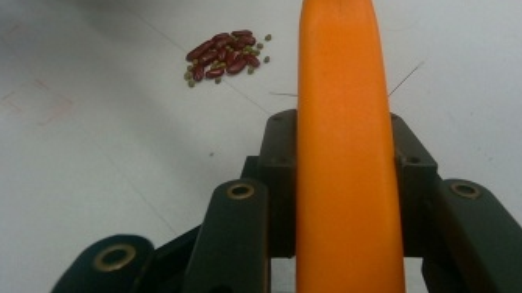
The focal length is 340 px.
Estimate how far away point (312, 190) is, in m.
0.076
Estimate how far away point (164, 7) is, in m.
0.304
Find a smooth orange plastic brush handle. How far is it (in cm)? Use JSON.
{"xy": [349, 250], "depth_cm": 6.9}
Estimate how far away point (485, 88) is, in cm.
25.8
